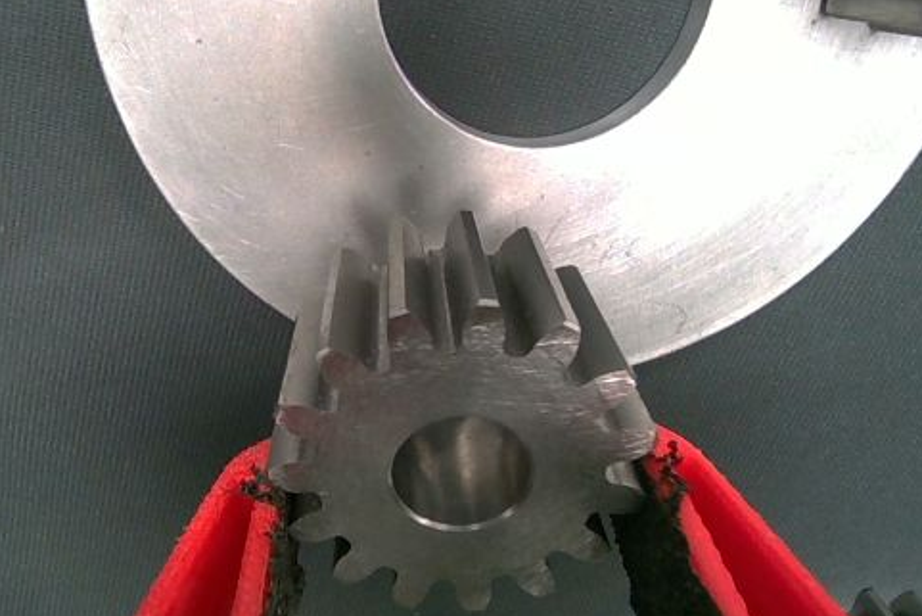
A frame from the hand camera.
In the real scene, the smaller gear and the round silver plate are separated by 55 millimetres, point to point.
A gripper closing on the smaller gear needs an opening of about 38 millimetres.
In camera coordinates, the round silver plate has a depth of 116 millimetres.
